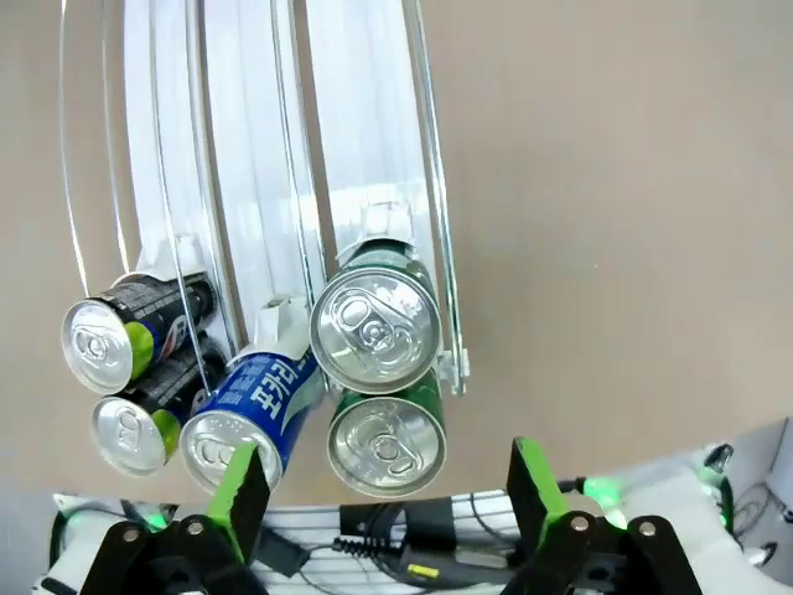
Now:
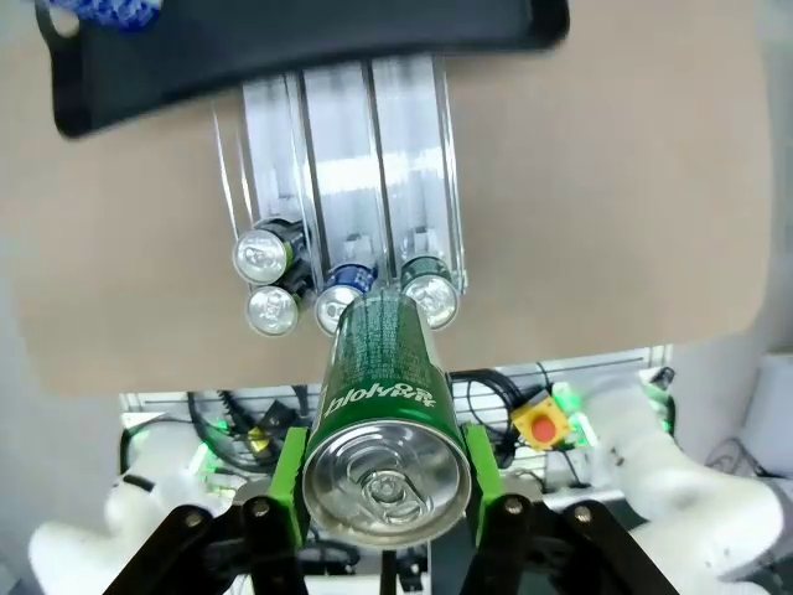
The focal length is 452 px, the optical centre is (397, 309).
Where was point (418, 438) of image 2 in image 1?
moved
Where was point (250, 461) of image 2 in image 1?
hidden
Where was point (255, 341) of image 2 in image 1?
hidden
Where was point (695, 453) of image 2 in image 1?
hidden
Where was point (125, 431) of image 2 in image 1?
[59, 515]
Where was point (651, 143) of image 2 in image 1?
[735, 144]
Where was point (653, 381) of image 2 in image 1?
[709, 462]
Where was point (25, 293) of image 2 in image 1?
out of view
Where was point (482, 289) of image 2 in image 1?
[492, 378]
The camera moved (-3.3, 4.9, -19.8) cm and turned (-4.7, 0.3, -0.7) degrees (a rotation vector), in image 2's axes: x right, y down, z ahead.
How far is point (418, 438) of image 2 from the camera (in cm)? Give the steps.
In image 1: it moved, so can't triangulate
Depth by eye ~ 11.2 cm
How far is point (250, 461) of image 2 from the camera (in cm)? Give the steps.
In image 1: hidden, so can't triangulate
Depth by eye ~ 77.6 cm
